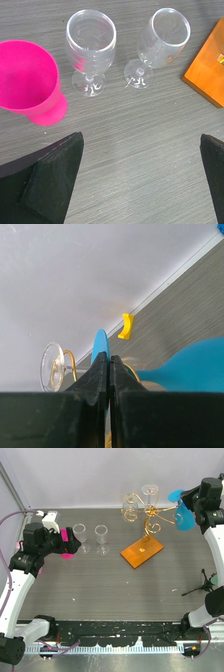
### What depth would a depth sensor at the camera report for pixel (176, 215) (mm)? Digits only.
389

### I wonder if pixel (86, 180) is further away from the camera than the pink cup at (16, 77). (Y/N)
Y

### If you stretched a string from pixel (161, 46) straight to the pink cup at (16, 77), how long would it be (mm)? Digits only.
204

